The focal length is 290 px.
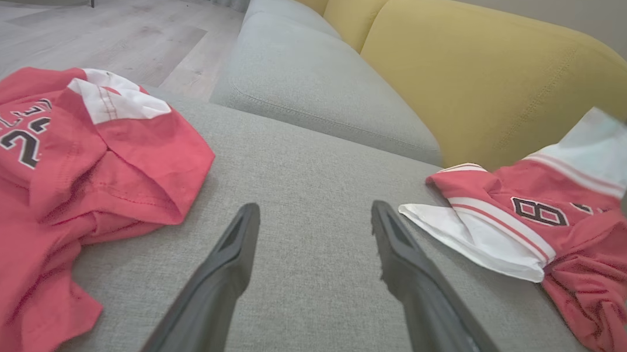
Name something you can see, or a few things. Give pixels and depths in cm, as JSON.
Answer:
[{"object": "garment", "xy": [570, 225], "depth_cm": 29.7}]

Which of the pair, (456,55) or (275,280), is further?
(456,55)

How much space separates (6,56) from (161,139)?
1272 millimetres

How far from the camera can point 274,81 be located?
1.995 ft

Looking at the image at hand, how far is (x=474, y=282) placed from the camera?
253mm

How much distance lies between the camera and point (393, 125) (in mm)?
664

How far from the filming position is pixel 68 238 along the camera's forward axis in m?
0.144

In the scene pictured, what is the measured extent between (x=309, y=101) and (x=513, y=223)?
1.417ft

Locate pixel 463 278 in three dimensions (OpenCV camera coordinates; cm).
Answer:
(13.6, 9.4, 25.3)

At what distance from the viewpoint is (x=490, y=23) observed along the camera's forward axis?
760 mm

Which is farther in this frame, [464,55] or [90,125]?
[464,55]

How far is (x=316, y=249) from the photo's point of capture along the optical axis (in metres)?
0.225

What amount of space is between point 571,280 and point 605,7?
36.83 inches

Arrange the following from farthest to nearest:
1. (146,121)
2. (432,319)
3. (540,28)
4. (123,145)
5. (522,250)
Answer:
1. (540,28)
2. (522,250)
3. (146,121)
4. (123,145)
5. (432,319)

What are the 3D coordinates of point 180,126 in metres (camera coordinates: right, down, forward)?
(-0.115, -0.043, 0.248)

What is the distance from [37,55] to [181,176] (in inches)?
52.38

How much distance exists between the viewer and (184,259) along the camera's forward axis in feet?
0.600

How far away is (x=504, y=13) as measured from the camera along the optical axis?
77.2cm
